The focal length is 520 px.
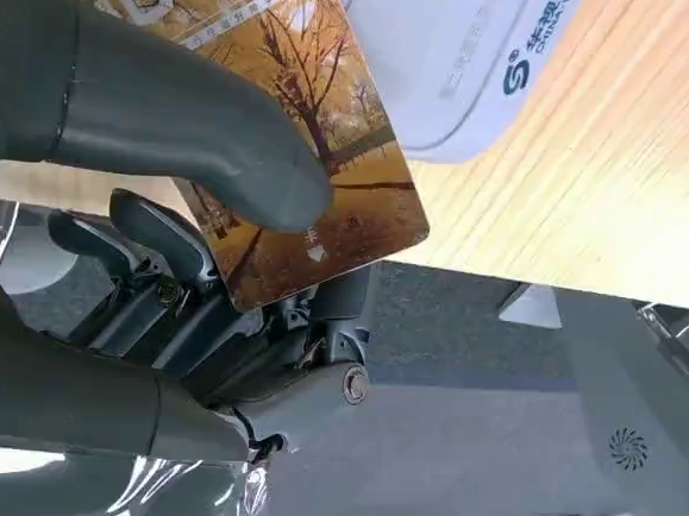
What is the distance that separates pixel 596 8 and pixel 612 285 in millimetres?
151

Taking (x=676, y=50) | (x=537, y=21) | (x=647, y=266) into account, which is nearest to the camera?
(x=537, y=21)

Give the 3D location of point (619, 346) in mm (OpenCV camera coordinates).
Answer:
(699, 227, 1334)

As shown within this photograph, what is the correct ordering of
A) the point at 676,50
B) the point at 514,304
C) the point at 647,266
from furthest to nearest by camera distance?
the point at 514,304 → the point at 647,266 → the point at 676,50

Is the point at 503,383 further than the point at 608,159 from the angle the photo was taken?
Yes

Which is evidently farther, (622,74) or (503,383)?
(503,383)

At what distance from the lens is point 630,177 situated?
8.50 inches

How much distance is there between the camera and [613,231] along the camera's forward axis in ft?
0.778

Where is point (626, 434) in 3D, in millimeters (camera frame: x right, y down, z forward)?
(645, 406, 1194)

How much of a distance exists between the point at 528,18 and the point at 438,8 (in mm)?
24

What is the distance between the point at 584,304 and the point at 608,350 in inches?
6.99

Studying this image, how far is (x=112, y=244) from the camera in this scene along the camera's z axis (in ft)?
0.489

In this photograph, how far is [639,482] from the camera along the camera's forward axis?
1148 millimetres

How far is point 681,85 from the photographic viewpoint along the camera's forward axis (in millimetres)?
190

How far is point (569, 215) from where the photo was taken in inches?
8.77

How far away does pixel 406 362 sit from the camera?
1705 mm

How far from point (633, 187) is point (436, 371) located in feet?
5.381

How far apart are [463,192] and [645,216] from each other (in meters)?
0.098

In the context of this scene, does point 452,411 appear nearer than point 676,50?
No

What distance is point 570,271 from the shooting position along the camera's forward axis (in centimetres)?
25.0

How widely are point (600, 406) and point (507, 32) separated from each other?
1.340 meters

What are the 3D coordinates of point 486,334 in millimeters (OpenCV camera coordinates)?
(458, 251, 1693)

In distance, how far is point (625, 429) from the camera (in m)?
1.200
